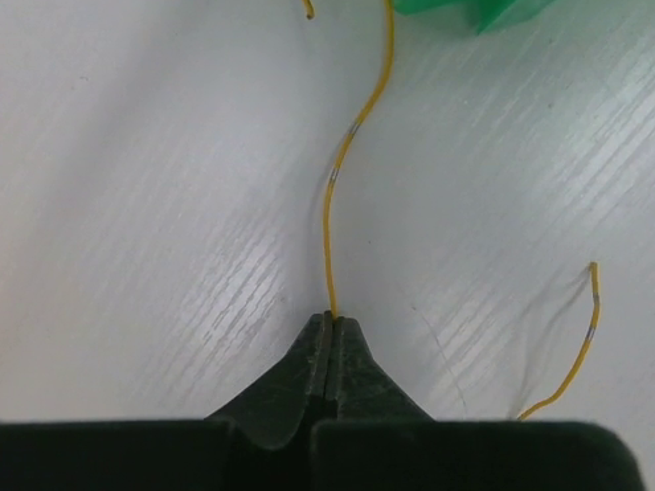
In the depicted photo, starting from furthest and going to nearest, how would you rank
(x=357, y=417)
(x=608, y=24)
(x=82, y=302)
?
1. (x=82, y=302)
2. (x=608, y=24)
3. (x=357, y=417)

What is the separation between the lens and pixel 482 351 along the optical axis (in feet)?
0.50

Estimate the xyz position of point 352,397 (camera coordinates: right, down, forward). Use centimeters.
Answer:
(0.4, 2.5, 8.5)

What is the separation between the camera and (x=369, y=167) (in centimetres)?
14.3

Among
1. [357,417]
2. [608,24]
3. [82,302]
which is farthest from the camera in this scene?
[82,302]

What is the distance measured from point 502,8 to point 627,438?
132 mm

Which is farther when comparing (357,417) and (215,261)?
(215,261)

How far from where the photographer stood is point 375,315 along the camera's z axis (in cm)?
15.1

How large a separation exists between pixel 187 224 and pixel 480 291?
3.41 inches

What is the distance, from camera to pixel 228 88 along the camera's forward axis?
14.2 cm

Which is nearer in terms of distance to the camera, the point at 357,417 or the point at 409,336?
the point at 357,417

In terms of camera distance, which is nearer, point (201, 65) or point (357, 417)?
point (357, 417)

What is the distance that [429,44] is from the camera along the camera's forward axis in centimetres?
13.6

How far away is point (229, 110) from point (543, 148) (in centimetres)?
8.6

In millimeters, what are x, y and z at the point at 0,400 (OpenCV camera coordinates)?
(-102, 49, 165)

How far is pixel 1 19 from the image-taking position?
142 mm

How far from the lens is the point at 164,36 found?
0.14 meters

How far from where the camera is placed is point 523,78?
0.447 ft

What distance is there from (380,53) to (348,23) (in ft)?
0.04

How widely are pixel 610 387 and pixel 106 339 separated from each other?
154mm

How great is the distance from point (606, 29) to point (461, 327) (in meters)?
0.09

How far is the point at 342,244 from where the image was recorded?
0.485ft

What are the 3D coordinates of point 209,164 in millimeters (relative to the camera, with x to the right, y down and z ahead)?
(-32, -22, 146)
